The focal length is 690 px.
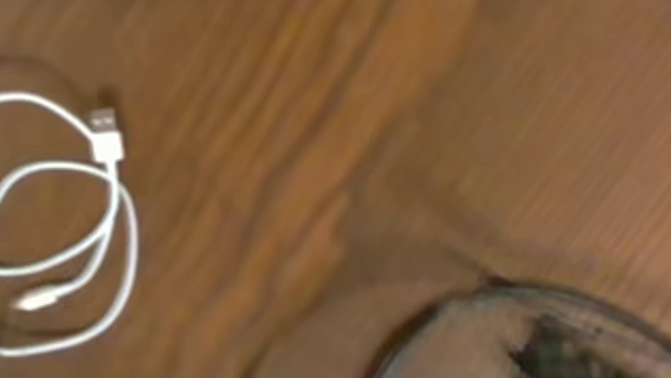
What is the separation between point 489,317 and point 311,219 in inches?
3.57

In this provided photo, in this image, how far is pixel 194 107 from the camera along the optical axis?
0.345m

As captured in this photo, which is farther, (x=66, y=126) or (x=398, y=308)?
(x=66, y=126)

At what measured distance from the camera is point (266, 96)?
13.45 inches

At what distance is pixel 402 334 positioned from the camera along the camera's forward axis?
0.328 m

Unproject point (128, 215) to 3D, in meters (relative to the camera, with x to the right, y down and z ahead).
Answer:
(-0.106, 0.014, 0.344)

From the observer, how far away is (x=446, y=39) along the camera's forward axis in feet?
1.099

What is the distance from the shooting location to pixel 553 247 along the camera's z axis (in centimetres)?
32.5

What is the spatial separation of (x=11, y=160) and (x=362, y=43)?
0.644 ft

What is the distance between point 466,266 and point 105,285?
177 mm

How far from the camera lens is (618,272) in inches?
12.68

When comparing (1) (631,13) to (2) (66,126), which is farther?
(2) (66,126)

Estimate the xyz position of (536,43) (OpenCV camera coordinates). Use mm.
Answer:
(91, -68, 331)

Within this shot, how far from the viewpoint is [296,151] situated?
1.111 ft

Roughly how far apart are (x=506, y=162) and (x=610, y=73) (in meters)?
0.060

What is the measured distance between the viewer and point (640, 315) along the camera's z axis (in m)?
0.320

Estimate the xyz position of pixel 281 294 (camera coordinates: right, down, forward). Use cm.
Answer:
(-2.7, 5.0, 33.5)

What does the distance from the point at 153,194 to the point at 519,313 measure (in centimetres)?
18.1

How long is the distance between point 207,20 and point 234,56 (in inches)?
0.99

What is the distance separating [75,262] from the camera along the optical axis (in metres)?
0.345
